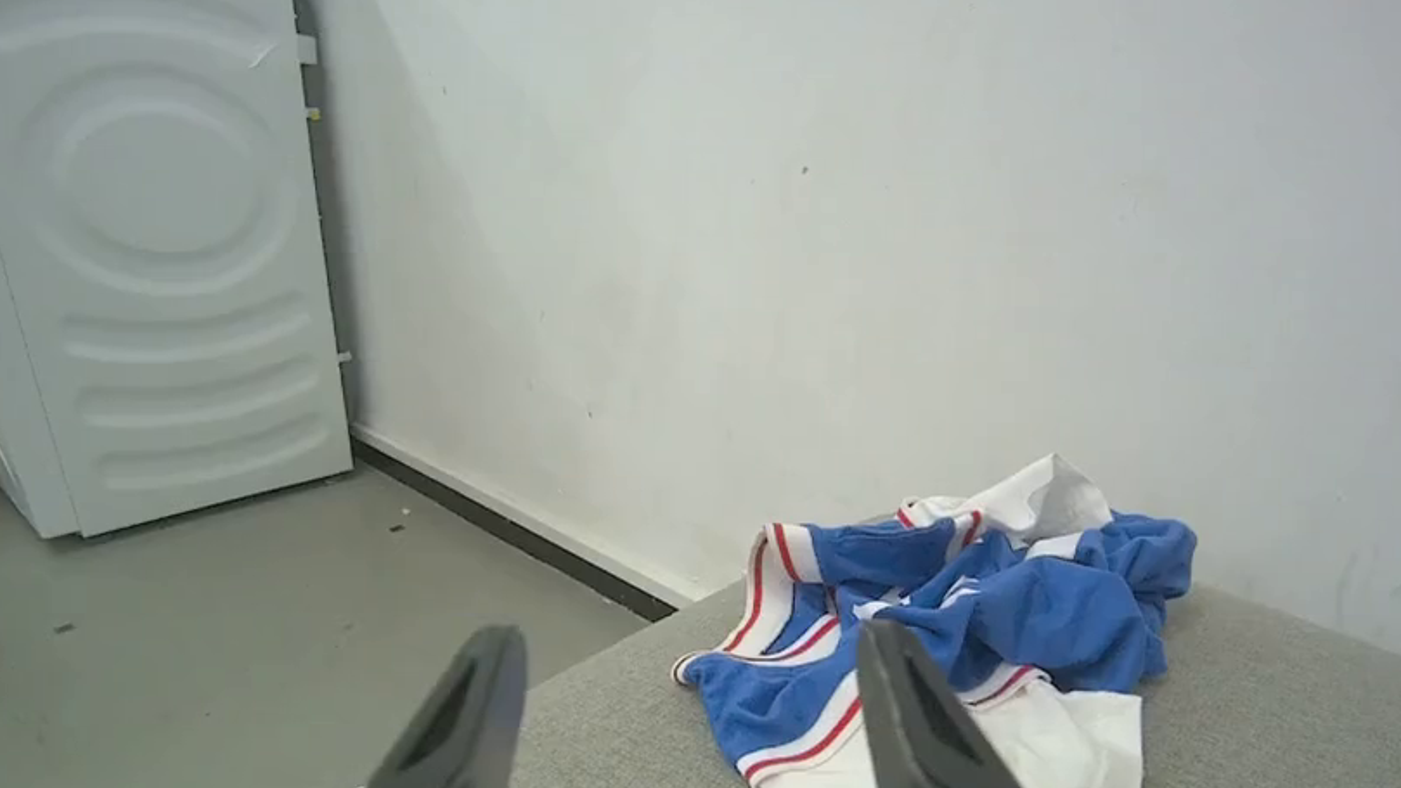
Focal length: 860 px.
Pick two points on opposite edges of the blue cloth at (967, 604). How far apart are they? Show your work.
Actual size ~ 27.6 cm
Edges: (676, 669), (1192, 554)
Apparent size = sqrt((1192 - 676)**2 + (669 - 554)**2) = 529 px
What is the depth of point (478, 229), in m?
1.190
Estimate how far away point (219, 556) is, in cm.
133.9
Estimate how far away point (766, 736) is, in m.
0.362
